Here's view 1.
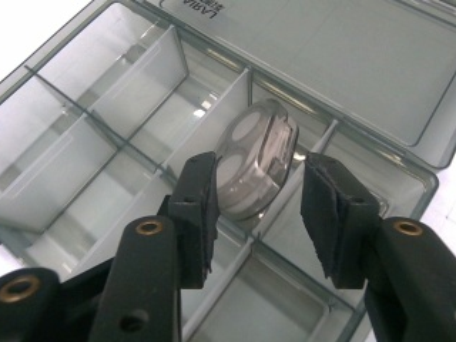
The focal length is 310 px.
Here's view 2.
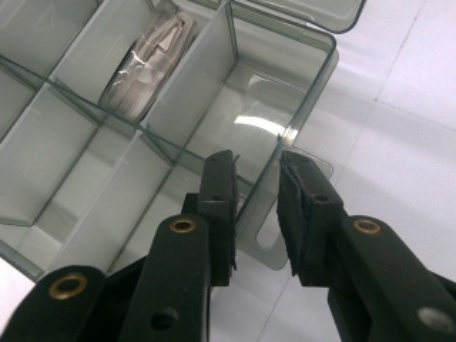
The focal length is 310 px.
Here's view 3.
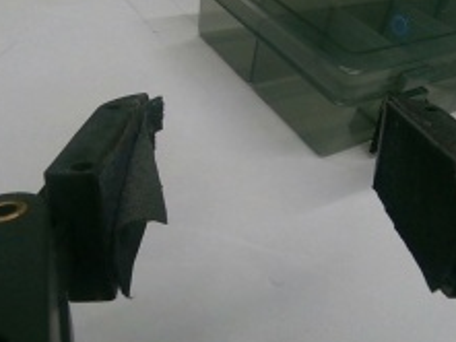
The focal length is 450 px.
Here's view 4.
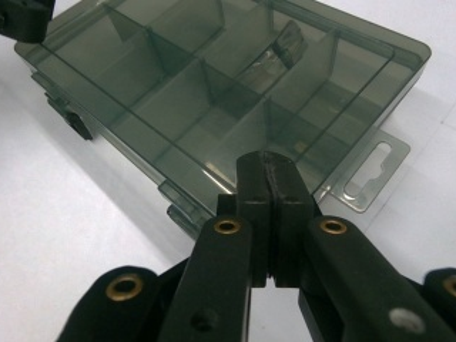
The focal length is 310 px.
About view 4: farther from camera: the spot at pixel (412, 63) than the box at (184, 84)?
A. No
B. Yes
A
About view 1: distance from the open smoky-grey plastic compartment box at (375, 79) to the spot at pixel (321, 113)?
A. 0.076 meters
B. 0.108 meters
A
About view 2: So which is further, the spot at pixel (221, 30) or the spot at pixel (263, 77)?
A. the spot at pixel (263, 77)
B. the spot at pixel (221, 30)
A
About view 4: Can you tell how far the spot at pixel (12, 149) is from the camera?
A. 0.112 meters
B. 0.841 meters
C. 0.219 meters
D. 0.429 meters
C
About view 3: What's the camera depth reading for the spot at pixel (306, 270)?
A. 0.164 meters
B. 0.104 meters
A
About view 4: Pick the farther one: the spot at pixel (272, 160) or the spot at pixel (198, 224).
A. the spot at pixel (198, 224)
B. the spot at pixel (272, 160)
A
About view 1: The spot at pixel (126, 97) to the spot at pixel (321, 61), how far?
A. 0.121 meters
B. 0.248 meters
A
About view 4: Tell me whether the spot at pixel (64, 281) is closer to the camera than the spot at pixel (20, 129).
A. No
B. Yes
B
